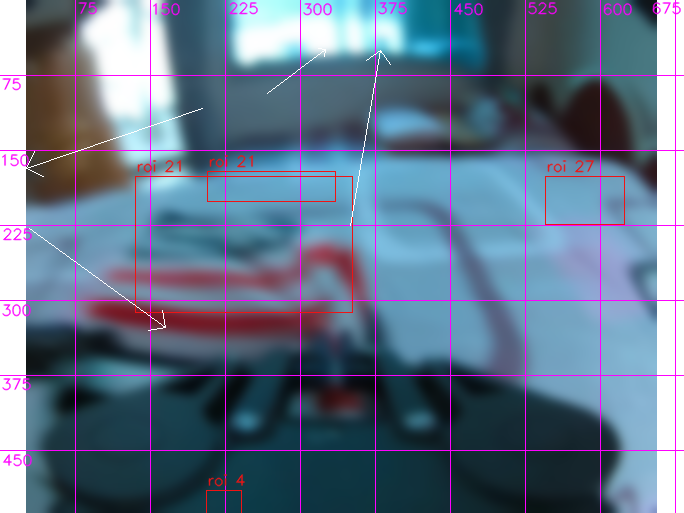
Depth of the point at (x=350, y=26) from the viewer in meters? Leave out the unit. 1.44
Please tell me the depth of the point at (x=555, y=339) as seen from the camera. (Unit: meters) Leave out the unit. 0.18
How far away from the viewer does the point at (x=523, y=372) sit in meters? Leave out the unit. 0.16
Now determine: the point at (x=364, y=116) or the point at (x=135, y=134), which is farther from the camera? point at (x=135, y=134)
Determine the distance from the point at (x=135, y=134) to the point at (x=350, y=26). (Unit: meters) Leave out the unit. 2.88
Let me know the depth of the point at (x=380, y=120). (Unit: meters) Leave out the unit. 1.28
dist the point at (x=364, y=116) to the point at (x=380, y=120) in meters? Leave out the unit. 0.46
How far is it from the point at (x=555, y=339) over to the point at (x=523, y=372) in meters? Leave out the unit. 0.05
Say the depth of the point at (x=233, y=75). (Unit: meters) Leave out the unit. 1.42
